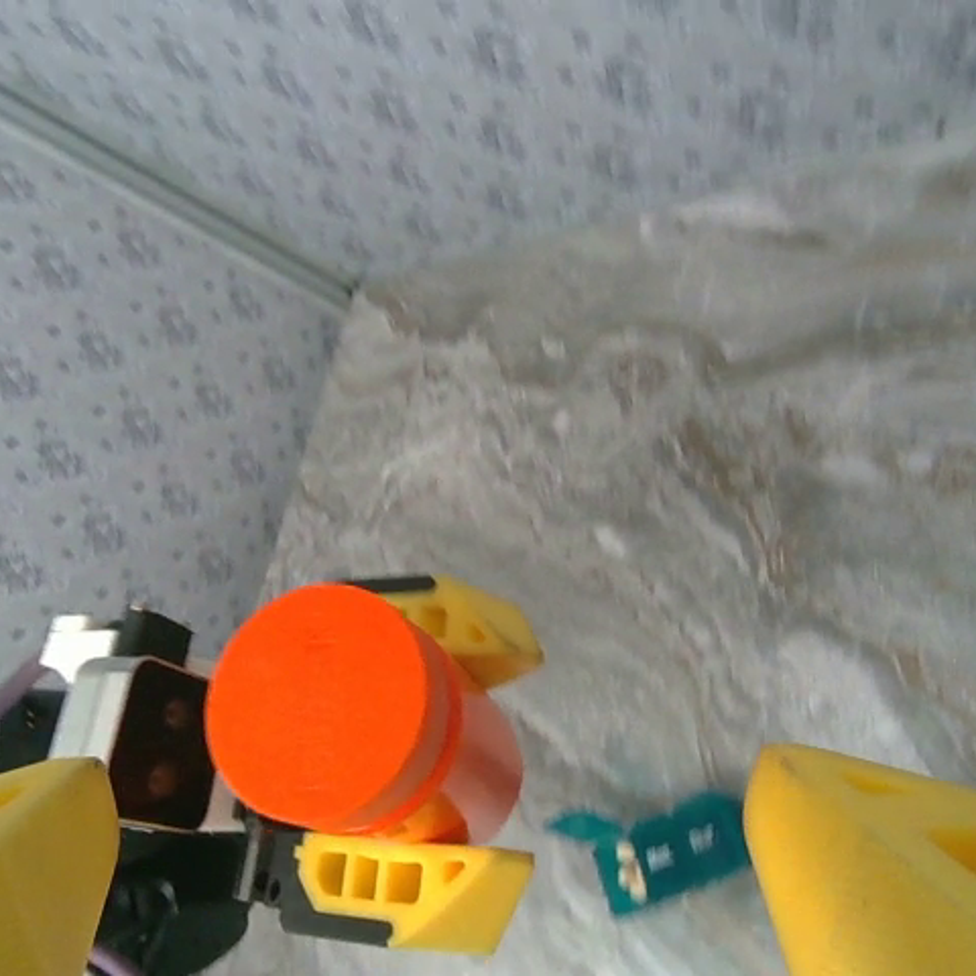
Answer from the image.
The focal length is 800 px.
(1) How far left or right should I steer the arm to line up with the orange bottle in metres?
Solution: 0.016 left
